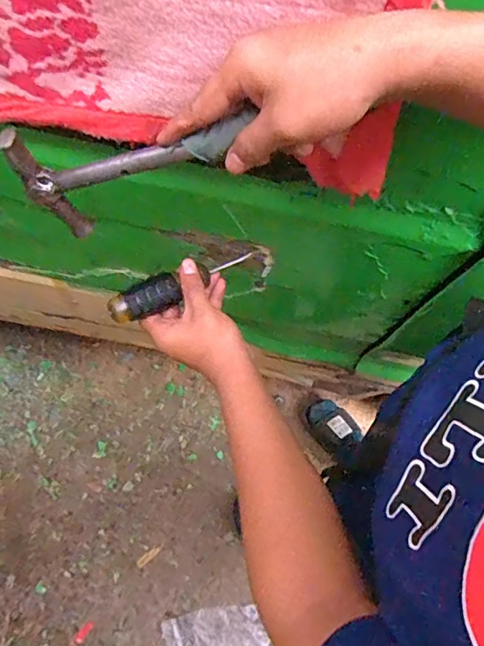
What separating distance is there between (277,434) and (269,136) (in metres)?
0.246

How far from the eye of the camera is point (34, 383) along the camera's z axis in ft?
4.293

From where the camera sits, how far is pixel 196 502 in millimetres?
1247

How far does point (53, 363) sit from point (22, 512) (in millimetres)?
370

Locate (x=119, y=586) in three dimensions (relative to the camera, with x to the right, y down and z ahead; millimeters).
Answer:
(-284, 612, 1170)

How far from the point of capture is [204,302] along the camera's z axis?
0.485 meters

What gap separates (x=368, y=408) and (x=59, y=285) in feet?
2.833

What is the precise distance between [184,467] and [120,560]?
257 mm

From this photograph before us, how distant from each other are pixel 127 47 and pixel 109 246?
0.295 metres

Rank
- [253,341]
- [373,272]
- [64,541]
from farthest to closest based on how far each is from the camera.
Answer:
[64,541]
[253,341]
[373,272]

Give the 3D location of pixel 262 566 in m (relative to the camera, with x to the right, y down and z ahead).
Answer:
(0.015, 0.176, 0.362)

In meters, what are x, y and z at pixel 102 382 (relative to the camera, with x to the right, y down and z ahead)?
(-0.368, 0.157, 1.321)

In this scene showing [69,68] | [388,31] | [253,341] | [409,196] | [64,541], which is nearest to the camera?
[388,31]

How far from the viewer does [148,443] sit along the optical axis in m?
1.295

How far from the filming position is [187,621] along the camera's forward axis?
45.30 inches

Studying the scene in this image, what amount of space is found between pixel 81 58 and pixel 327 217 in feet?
0.822

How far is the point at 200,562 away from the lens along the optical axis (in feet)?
3.933

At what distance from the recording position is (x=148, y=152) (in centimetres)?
35.5

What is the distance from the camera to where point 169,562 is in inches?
46.97

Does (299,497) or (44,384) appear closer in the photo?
(299,497)

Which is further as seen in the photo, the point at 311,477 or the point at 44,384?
the point at 44,384

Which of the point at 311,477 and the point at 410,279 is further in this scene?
the point at 410,279

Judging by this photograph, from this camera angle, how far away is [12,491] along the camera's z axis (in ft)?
3.996
